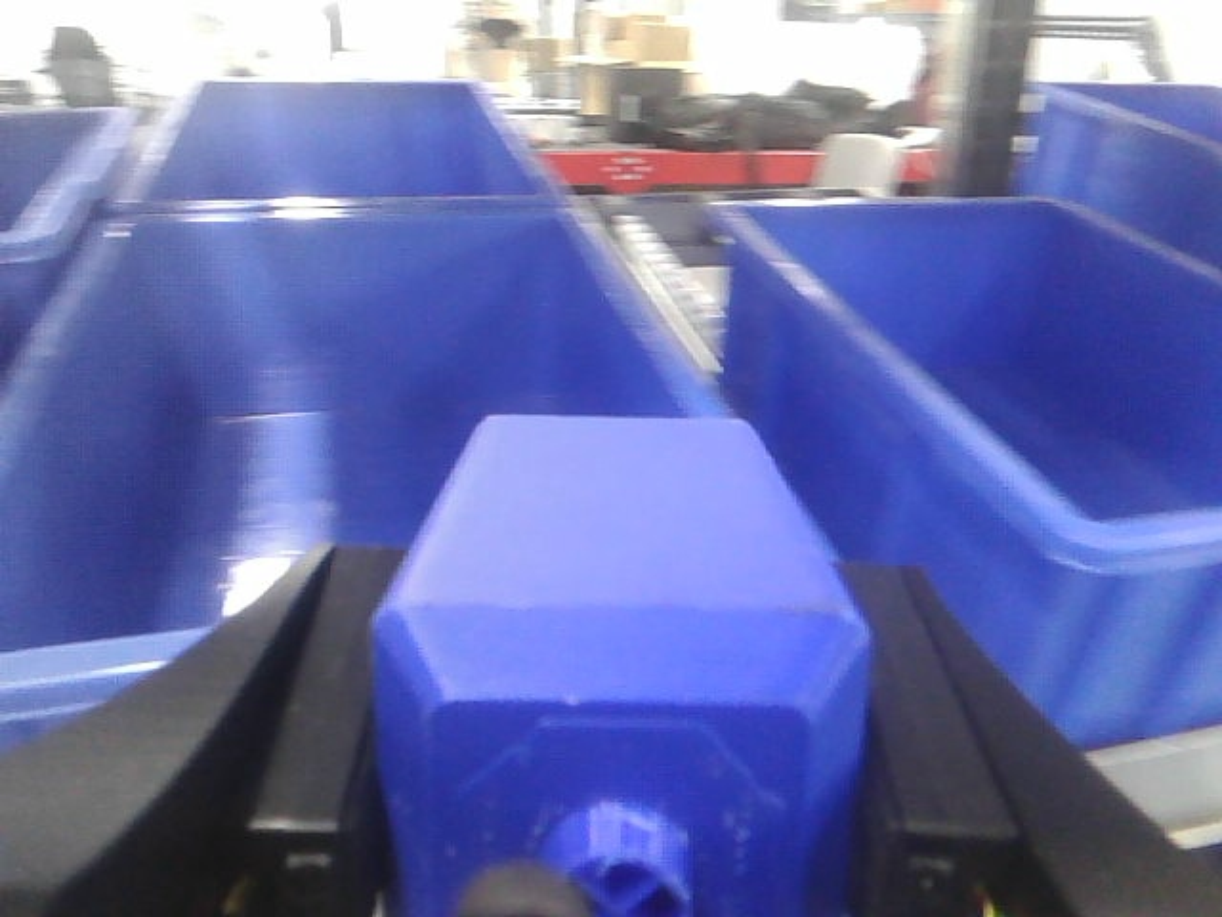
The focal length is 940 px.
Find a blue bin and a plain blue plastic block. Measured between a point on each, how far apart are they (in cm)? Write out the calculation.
Blue bin: at (978, 381), depth: about 86.9 cm
Plain blue plastic block: at (621, 640), depth: about 7.8 cm
Gap across the image: about 35.9 cm
Depth gap = 86.9 - 7.8 = 79.1 cm
Straight-line distance = sqrt(gap across the image^2 + depth gap^2) = sqrt(35.9^2 + 79.1^2) = 86.9 cm
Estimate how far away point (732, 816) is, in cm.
7.6
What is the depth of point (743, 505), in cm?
10.4
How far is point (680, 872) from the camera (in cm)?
7.4
